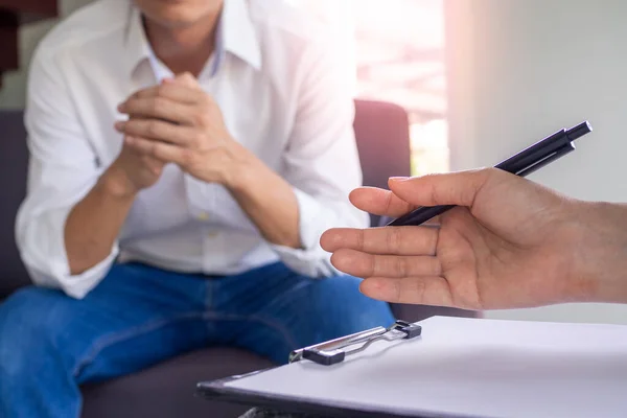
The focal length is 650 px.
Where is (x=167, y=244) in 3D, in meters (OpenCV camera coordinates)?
(-0.21, 0.05, 0.92)

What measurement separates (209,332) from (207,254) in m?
0.11

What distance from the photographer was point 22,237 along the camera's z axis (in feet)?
2.75

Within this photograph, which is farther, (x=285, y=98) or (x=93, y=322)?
(x=285, y=98)

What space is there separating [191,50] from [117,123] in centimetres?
24

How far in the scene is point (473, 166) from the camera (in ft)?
3.51

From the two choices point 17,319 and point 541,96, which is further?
point 541,96

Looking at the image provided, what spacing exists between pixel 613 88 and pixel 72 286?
78 cm

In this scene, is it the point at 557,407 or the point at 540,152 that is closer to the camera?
the point at 557,407

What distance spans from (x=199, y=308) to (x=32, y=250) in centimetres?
22

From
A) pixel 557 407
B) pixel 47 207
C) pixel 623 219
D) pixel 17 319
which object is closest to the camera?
pixel 557 407

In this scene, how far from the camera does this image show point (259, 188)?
2.56ft

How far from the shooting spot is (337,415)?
9.4 inches

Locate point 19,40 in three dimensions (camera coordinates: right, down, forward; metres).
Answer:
(-0.70, -0.40, 1.53)

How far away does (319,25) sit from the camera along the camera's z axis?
39.0 inches

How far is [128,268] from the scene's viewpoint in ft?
2.84

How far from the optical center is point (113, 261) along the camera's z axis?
91 centimetres

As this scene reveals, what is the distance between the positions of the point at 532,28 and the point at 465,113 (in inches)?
6.5

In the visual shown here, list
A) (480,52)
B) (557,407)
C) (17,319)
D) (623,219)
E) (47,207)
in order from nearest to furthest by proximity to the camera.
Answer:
1. (557,407)
2. (623,219)
3. (17,319)
4. (47,207)
5. (480,52)

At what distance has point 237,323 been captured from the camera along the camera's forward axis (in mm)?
829

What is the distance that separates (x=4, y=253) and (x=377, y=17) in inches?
30.9

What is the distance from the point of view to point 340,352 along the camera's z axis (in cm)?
30

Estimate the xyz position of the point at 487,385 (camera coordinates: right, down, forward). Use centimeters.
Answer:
(7, 7, 26)
